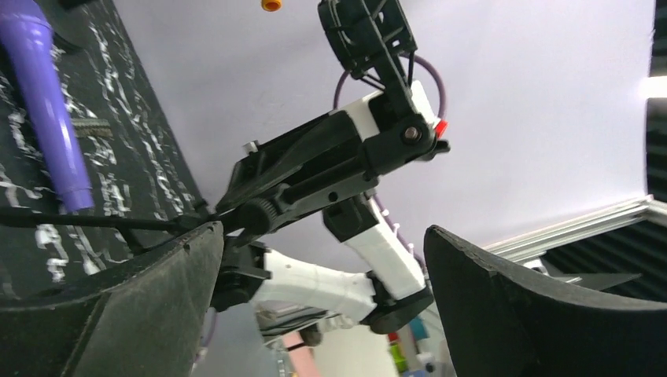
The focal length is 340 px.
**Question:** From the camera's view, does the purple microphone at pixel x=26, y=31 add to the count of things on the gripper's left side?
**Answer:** yes

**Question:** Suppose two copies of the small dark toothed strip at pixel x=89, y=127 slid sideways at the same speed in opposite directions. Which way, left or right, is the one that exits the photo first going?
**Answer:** left

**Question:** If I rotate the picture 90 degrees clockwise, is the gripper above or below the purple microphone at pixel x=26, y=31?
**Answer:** below

